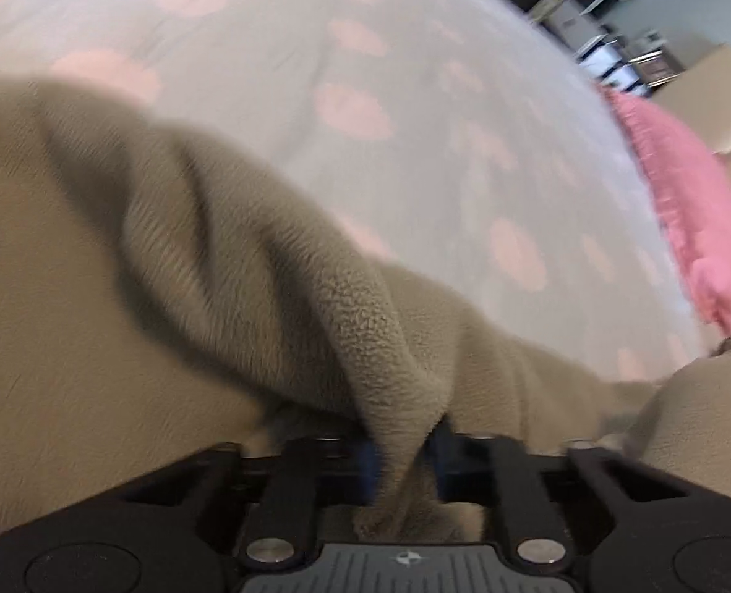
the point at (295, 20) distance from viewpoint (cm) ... 37.7
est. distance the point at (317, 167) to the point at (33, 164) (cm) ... 17.8
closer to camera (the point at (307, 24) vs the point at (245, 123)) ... point at (245, 123)
